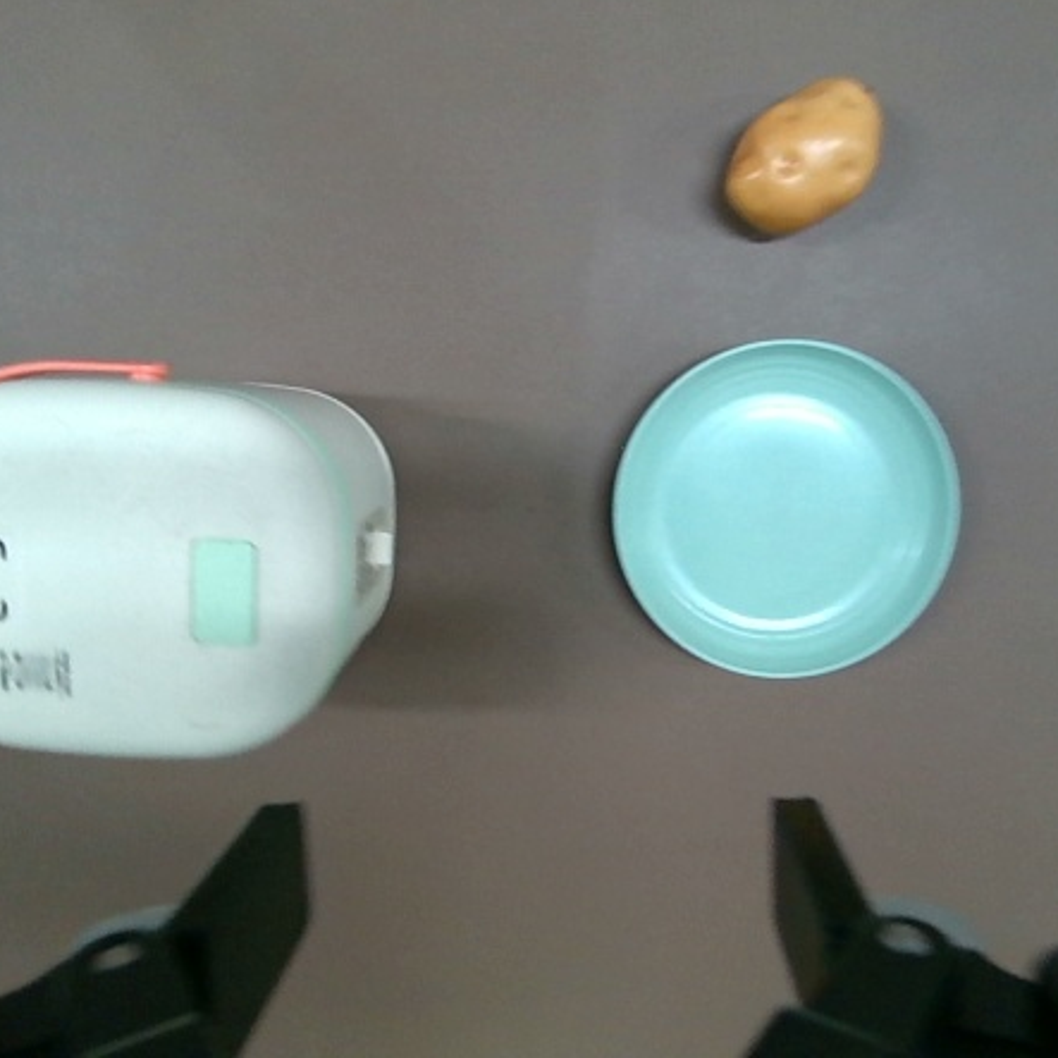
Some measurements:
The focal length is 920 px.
<question>In the camera's view, should the gripper head left or right to get from the brown potato to the rice cooker?
Options: right | left</question>
<answer>left</answer>
<question>From the camera's view, does putting your hand on the left side of the rice cooker and pushing move the rice cooker toward the brown potato?
Options: no | yes</question>
<answer>yes</answer>
<question>With the brown potato in the right hand and the green plate at column 784, row 507 in the left, each pinched across its width, which hand has the larger gap between its fingers, left arm or right arm?
Options: right arm | left arm</question>
<answer>left arm</answer>
